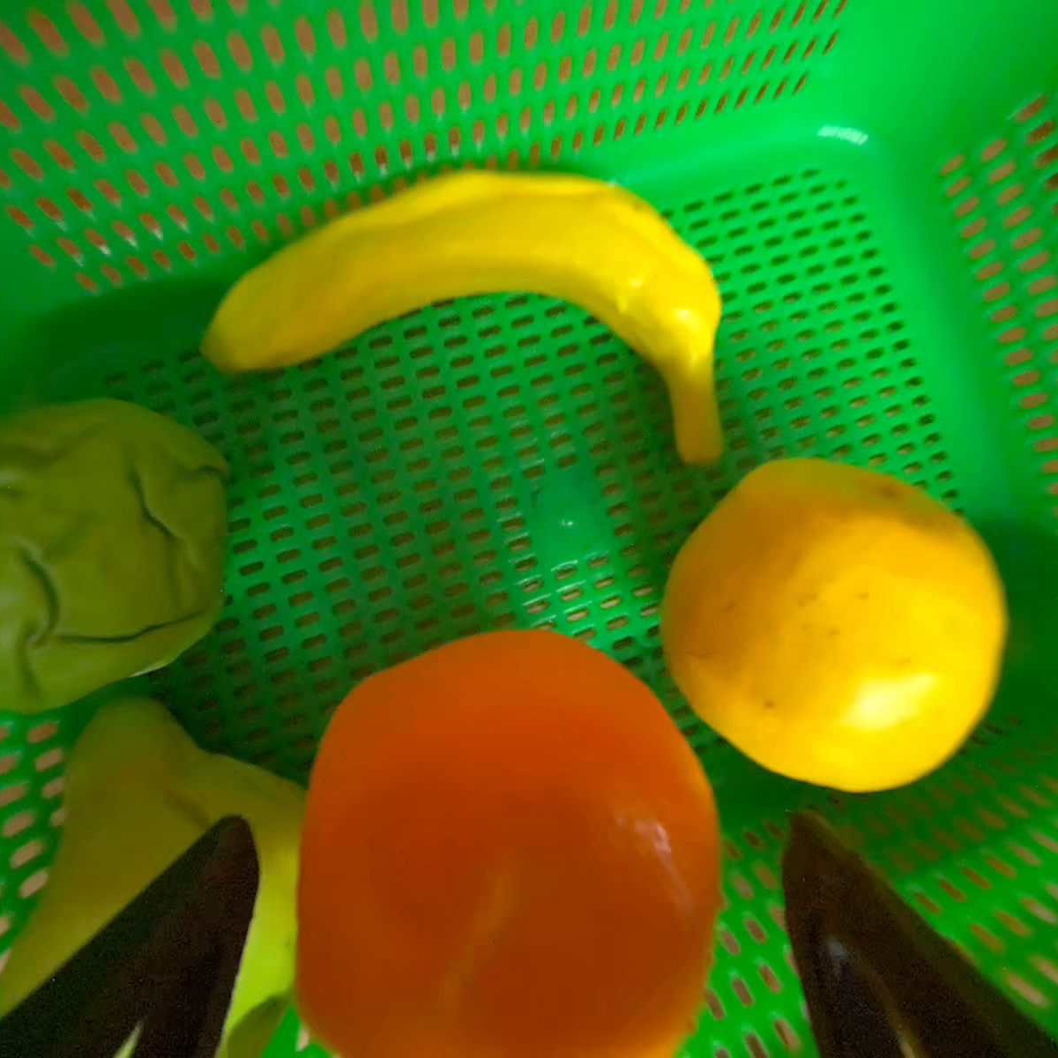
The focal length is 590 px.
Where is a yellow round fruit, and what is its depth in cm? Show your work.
Position in the image: (838, 623)
Endpoints: (743, 752), (930, 498)
Size in the image = sqrt((930 - 743)^2 + (752 - 498)^2) = 315 px
Actual size: about 7.2 cm
Depth = focal length * actual size / size in the image = 590 * 7.2 / 315 = 13.5 cm
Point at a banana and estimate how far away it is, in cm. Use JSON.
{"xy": [478, 247], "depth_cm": 17.0}
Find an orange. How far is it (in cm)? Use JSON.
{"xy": [505, 842], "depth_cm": 8.3}
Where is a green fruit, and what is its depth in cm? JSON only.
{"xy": [58, 548], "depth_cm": 12.2}
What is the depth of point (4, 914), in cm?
13.8
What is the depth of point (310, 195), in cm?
17.2
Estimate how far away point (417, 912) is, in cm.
8.1
